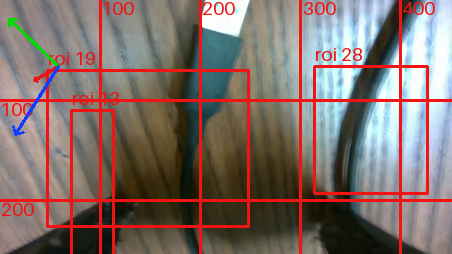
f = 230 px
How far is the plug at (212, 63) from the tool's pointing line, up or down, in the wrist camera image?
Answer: up 2.3 in
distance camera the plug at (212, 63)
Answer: approximately 2.8 in
